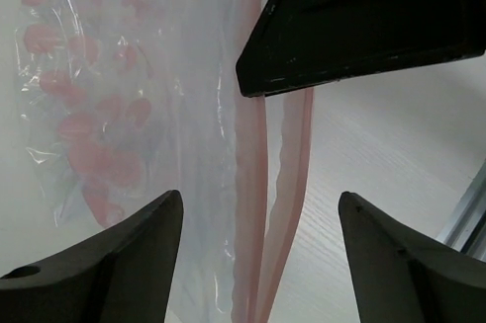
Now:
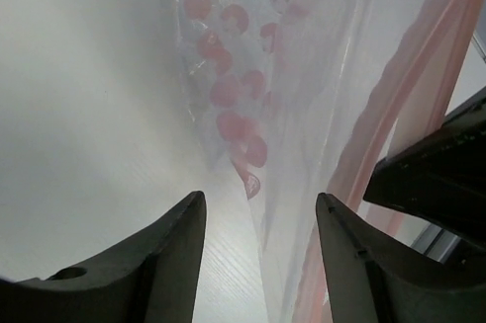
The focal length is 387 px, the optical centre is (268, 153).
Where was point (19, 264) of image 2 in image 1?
hidden
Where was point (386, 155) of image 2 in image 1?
moved
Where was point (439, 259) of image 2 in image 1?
out of view
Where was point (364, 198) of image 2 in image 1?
moved
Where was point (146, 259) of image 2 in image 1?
on the gripper
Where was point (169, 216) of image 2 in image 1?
on the gripper
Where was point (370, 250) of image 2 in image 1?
on the gripper
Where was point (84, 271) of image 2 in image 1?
on the gripper
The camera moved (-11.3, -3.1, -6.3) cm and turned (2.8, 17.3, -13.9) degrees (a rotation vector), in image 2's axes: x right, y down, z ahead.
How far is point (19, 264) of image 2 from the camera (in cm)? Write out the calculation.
In image 1: hidden, so can't triangulate
Estimated depth ≈ 29.9 cm
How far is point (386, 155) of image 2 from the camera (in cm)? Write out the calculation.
In image 1: it moved, so can't triangulate
Estimated depth ≈ 16.7 cm
